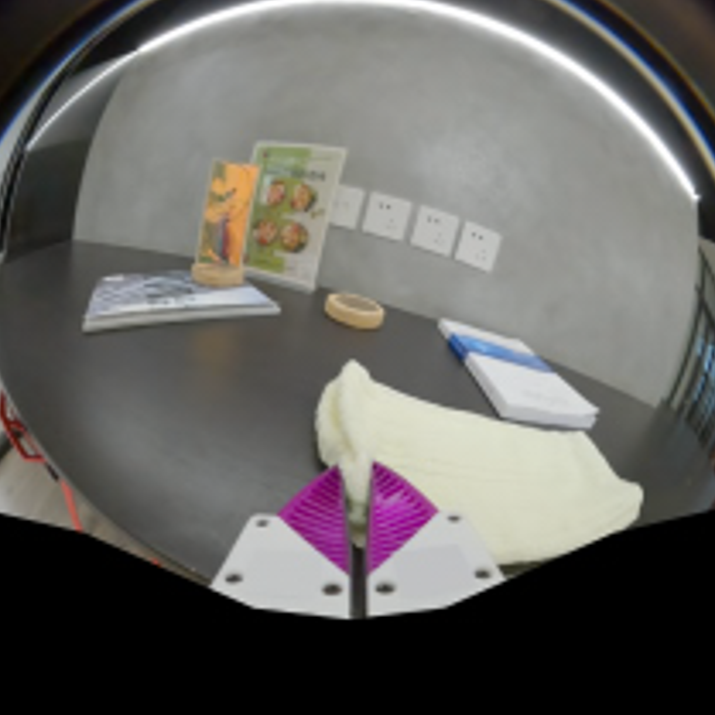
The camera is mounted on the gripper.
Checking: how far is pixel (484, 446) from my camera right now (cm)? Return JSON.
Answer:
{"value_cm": 25.3}
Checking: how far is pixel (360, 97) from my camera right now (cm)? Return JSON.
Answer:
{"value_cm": 46.8}
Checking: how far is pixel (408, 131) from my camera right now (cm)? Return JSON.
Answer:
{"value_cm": 49.3}
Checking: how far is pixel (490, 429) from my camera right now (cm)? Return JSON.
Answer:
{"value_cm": 28.0}
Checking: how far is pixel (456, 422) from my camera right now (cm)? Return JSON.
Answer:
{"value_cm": 27.9}
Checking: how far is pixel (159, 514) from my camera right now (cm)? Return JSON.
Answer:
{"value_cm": 12.2}
